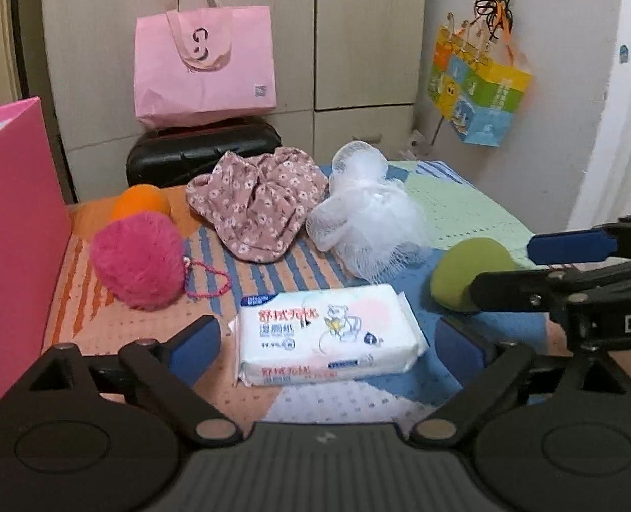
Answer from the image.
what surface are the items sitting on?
They're on a table with a multicolored patterned cover, partly striped.
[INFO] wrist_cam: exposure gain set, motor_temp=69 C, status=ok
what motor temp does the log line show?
69 C
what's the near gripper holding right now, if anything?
Nothing gripped, fingers look open
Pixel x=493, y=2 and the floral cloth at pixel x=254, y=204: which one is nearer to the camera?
the floral cloth at pixel x=254, y=204
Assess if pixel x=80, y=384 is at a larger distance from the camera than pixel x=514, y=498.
yes
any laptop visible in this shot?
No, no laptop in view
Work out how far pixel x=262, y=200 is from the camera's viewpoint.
around 9.4 inches
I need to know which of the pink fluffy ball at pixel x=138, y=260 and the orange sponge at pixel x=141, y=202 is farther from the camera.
the orange sponge
